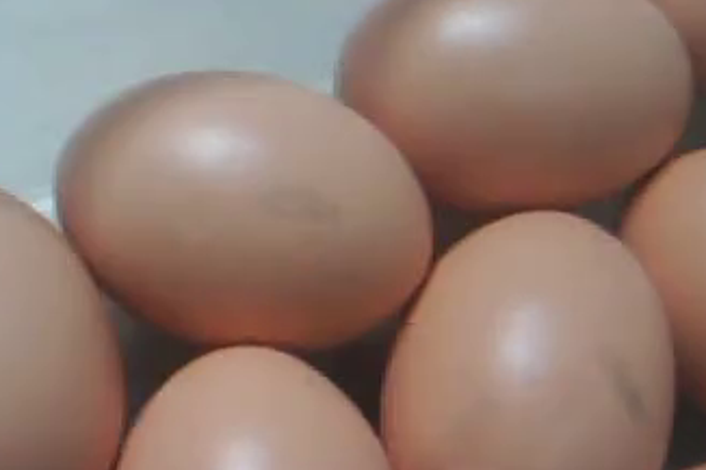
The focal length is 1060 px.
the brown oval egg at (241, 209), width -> About 0.040 metres.
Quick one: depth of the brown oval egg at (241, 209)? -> About 0.151 metres.
